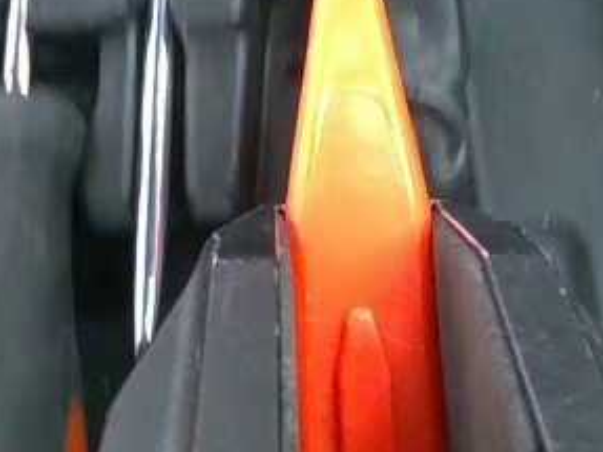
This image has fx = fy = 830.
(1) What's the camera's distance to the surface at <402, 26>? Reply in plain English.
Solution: 4.7 in from the camera.
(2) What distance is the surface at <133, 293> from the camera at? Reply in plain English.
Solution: Estimated at 4.7 in.
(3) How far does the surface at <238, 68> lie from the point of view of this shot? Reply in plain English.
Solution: About 4.9 in.
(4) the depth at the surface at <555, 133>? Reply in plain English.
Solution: Around 5.0 in.
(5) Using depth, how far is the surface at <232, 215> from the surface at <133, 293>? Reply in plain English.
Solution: Close to 0.7 in.
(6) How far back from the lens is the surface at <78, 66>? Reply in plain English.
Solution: It's 5.1 in away.
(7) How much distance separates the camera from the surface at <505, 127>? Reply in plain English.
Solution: Somewhere near 5.1 in.
